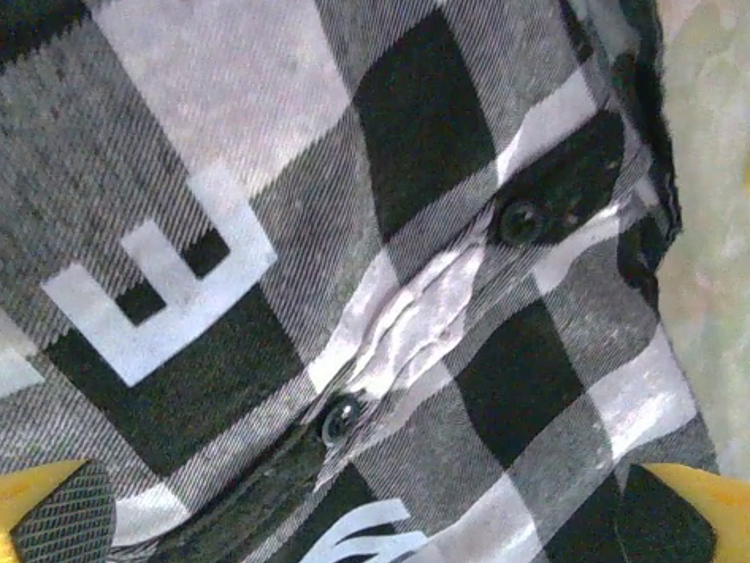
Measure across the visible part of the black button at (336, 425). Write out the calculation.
True size ≈ 1.3 cm
Endpoints: (327, 445), (351, 397)
Apparent size = sqrt((351 - 327)^2 + (445 - 397)^2) = 54 px
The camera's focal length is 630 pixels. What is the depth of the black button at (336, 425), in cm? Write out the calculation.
Depth = focal length * true size / apparent size = 630 * 1.3 / 54 = 15.2 cm
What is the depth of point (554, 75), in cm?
15.7
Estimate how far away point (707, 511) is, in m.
0.073
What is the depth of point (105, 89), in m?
0.100
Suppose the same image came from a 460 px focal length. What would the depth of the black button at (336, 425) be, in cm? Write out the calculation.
Depth = focal length * true size / apparent size = 460 * 1.3 / 54 = 11.1 cm
